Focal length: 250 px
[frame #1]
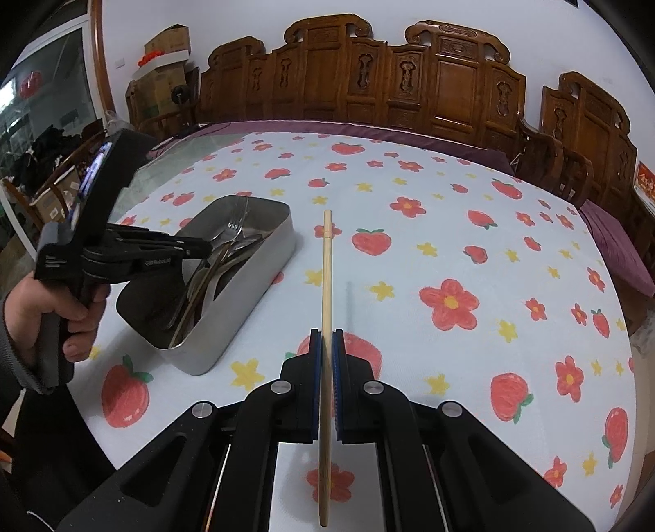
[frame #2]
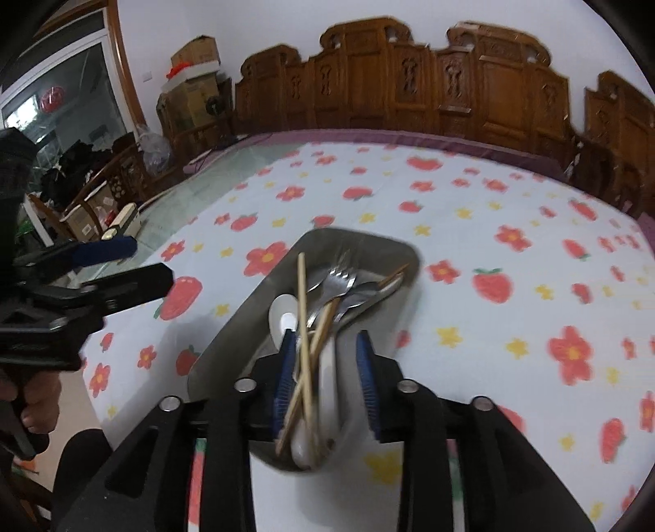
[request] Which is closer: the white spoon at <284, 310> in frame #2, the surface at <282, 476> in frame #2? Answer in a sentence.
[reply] The surface at <282, 476> in frame #2 is closer to the camera.
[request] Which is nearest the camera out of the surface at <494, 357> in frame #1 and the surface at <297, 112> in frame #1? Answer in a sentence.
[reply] The surface at <494, 357> in frame #1 is in front.
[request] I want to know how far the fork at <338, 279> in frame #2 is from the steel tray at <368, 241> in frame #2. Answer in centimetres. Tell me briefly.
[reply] Approximately 4.8 cm.
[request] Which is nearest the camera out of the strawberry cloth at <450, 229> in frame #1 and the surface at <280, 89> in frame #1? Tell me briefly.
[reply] Looks like the strawberry cloth at <450, 229> in frame #1.
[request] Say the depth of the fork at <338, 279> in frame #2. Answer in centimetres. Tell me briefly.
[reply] 23.2 cm or so.
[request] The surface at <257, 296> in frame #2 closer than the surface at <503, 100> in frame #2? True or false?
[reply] true
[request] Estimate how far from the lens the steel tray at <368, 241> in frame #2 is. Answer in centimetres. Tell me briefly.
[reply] 24.3 cm or so.
